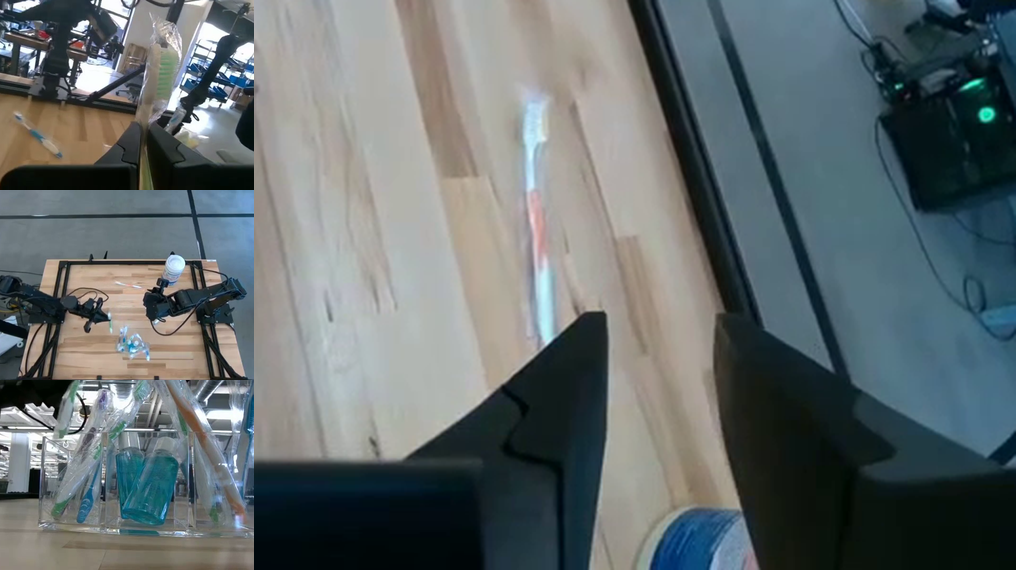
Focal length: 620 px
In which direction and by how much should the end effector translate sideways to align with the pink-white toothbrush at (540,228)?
2.1 in to the left
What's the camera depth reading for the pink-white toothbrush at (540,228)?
17.0 in
